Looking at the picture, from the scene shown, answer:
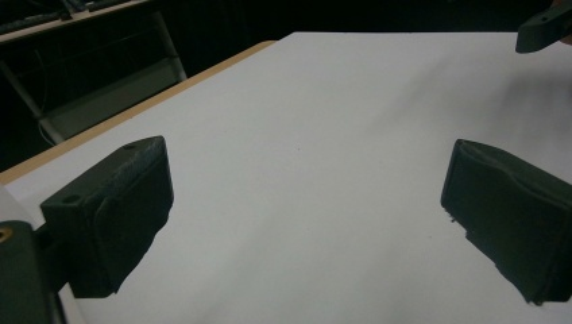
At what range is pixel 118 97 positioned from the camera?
165.6 cm

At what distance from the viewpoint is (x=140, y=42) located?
6.111 feet

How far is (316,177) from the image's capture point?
0.826ft

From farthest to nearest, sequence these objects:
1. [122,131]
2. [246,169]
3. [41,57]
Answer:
[41,57], [122,131], [246,169]

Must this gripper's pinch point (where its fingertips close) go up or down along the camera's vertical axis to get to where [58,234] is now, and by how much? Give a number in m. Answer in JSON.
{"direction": "down", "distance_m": 0.019}

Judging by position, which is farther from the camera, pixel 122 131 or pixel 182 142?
pixel 122 131

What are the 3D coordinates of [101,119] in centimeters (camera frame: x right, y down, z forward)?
(-103.7, -24.2, 163.8)

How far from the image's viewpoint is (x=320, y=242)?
199 millimetres

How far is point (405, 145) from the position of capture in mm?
265

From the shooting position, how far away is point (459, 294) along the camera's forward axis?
0.156 metres

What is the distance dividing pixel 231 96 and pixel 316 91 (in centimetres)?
12.5

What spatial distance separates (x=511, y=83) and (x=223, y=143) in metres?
0.323

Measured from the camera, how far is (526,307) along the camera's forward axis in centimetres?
14.7

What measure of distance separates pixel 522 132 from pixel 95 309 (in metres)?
0.354

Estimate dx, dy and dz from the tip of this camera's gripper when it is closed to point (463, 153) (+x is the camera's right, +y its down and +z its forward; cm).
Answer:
(4.5, 0.2, -2.6)

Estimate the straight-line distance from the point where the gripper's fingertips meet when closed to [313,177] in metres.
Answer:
0.147

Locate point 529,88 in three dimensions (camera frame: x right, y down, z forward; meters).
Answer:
(0.253, -0.077, 0.302)

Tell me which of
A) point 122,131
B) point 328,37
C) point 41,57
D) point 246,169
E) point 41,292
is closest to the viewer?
point 41,292

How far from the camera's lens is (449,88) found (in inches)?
13.06

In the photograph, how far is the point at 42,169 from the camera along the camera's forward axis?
13.89 inches

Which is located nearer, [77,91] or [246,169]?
[246,169]

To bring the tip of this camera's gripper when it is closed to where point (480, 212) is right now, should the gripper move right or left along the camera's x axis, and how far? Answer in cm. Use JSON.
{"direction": "right", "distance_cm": 4.7}

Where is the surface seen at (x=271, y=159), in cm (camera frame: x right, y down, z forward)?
(-1.4, -0.2, 28.3)

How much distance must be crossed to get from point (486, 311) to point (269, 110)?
0.289 metres

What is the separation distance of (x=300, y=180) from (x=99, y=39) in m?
1.957

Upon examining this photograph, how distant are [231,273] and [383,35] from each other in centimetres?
48.5

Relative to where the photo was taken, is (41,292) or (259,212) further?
(259,212)
